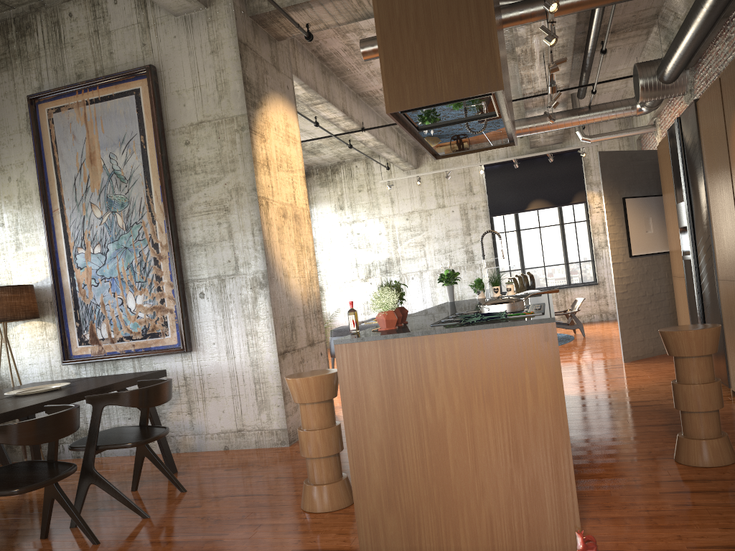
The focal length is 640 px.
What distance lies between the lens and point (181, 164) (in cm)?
687

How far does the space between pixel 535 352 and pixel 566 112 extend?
33.4 feet

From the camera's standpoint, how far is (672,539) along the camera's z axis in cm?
339

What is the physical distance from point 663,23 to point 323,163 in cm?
990

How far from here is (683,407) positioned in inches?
179

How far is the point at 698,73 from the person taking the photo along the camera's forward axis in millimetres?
9676

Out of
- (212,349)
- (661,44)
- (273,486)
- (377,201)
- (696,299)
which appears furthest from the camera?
(377,201)

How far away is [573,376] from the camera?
8.74 m

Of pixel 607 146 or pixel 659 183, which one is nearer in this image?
pixel 659 183

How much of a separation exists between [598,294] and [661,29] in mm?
7380

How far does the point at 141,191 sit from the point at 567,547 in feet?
18.4

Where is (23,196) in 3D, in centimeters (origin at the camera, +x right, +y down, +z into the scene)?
(-403, -117, 745)

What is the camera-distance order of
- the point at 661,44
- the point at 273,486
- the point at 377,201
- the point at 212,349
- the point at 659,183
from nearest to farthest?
the point at 273,486, the point at 212,349, the point at 659,183, the point at 661,44, the point at 377,201

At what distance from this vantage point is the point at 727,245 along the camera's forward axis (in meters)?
5.95

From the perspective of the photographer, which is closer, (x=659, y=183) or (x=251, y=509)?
(x=251, y=509)

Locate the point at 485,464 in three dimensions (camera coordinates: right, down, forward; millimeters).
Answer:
(647, 924, 3488)

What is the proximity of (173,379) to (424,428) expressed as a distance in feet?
13.9

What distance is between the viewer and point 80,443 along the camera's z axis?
199 inches

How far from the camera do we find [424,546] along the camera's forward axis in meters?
3.60

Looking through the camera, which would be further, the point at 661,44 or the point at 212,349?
the point at 661,44

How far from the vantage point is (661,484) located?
4225 mm

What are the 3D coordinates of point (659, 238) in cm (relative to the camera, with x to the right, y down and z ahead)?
(447, -88, 972)

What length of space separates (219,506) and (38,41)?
576 centimetres
